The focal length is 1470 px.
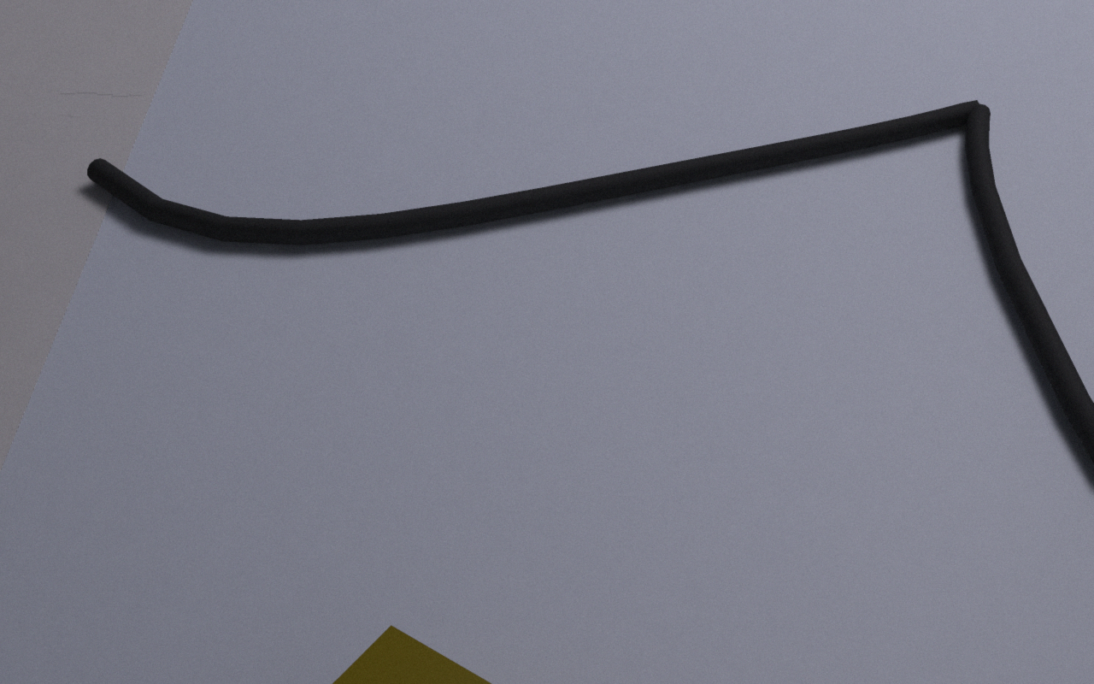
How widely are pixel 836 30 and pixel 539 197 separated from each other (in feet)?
0.38

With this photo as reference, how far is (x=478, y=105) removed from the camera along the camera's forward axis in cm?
33.2

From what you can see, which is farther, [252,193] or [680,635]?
[252,193]

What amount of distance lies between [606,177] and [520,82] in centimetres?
5.2

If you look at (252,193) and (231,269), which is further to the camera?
(252,193)

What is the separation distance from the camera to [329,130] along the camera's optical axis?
321mm

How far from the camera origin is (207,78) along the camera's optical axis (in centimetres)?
33.8

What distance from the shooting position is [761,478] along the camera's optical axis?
0.24 m

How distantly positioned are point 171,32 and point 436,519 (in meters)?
0.18

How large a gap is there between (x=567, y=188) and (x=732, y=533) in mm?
94

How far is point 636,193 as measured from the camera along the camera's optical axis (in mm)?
303

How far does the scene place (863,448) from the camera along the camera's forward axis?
246mm

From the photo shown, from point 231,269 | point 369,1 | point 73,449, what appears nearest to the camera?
point 73,449

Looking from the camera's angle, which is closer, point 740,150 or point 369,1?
point 740,150

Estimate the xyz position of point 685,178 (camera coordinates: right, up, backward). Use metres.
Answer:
(0.029, 0.034, -0.305)

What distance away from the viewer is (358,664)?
0.19 m

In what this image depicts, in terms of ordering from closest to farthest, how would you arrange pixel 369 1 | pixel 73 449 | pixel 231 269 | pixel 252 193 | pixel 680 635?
pixel 680 635 → pixel 73 449 → pixel 231 269 → pixel 252 193 → pixel 369 1

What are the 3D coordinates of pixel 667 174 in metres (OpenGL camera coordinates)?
(0.025, 0.035, -0.303)

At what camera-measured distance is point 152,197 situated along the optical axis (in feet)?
0.95

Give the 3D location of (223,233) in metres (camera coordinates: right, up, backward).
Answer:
(-0.062, 0.021, -0.283)

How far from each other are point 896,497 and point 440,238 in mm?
104

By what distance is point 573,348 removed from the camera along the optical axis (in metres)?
0.26

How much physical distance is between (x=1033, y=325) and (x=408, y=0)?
0.599 ft
